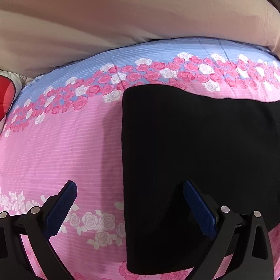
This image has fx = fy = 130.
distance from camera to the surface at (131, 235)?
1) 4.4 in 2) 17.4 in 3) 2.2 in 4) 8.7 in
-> 1)
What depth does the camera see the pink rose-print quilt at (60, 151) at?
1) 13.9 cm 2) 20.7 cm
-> 2)
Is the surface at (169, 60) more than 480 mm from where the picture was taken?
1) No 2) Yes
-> 1)
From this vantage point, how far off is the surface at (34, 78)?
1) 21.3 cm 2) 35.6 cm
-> 2)
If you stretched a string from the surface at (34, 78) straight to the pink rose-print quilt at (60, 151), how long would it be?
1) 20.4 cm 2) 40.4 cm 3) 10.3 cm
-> 2)
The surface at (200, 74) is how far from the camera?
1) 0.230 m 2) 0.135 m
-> 1)
